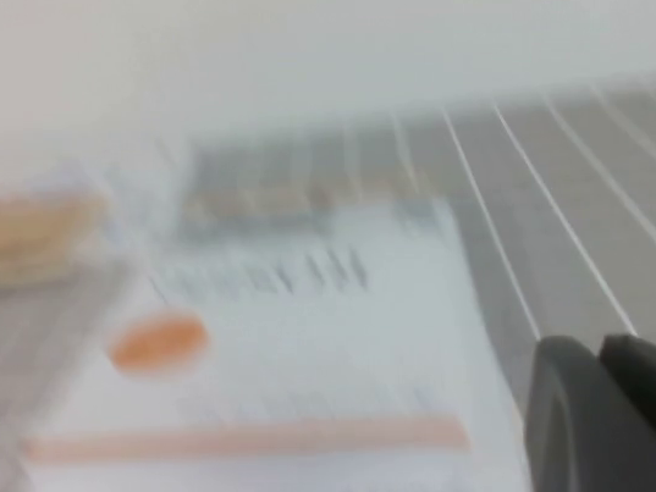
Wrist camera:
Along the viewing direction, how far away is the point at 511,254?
It's 49.8 centimeters away.
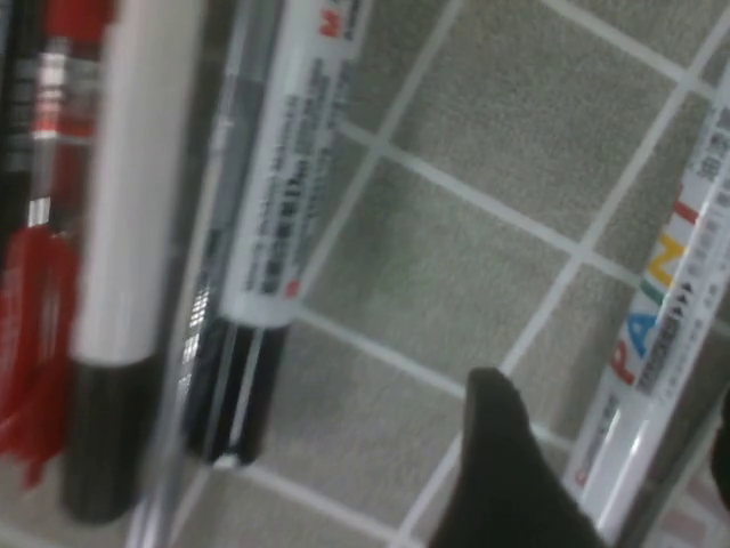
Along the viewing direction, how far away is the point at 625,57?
It's 14.9 centimeters away.
